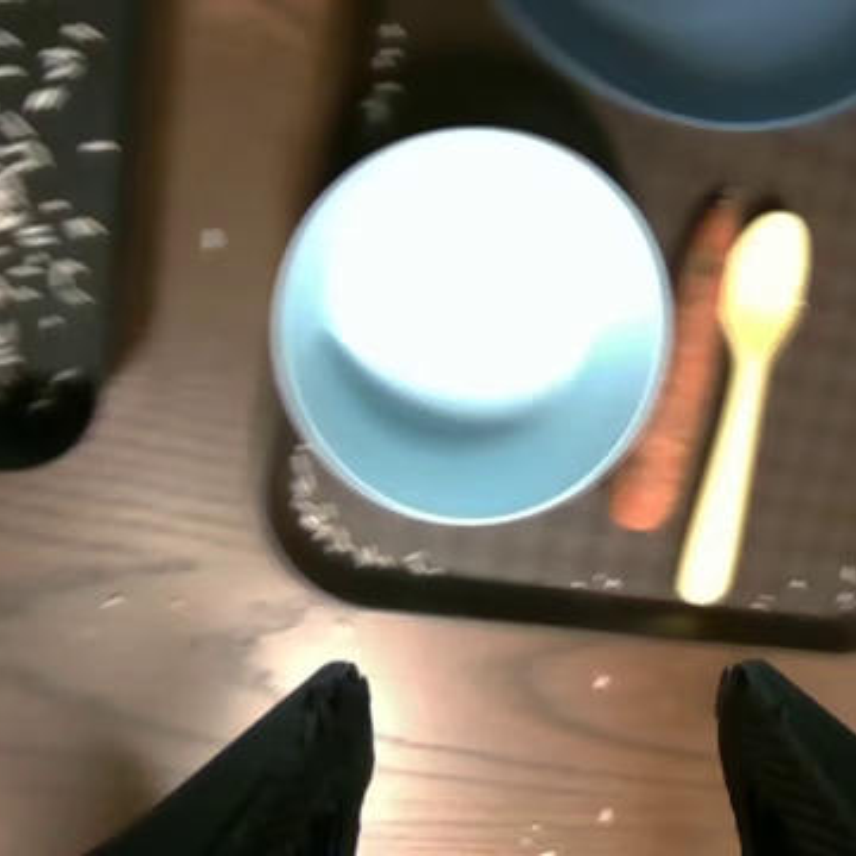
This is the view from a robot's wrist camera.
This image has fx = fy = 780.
Left of the end effector or right of it, where's the pale yellow spoon @ [766, 265]?
Right.
Which way to the light-blue bowl @ [471, 388] from the tool tip, left or right?
Left.
In the direction the fingers point, how far is the light-blue bowl @ [471, 388] ahead of the jaws, in cm? A rough figure will do.
Approx. 19 cm.
